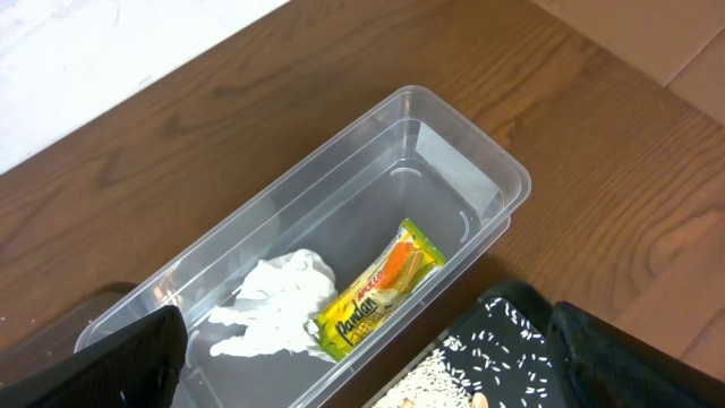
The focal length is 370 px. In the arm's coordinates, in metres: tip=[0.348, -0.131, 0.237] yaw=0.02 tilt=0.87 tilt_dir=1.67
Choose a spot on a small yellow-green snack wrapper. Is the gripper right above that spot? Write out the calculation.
Small yellow-green snack wrapper: pixel (411, 260)
Going straight down, the gripper lands at: (385, 364)
Gap right in the image ~ 0.027 m
Gap up in the image ~ 0.087 m
Image right, in the arm's axes = (cos(yaw), sin(yaw)) = (cos(0.02), sin(0.02)) = (1.000, 0.020)
Image up, in the arm's axes = (-sin(yaw), cos(yaw)) = (-0.020, 1.000)
Move = gap right * image right + gap up * image up = 0.027 * (1.000, 0.020) + 0.087 * (-0.020, 1.000) = (0.025, 0.088) m
New position = tip + move = (0.348, -0.131) + (0.025, 0.088) = (0.373, -0.043) m
Distance to move = sqrt(0.025**2 + 0.088**2) = 0.091 m
Lined up (within 0.02 m)? 0.091 >= 0.02, so no
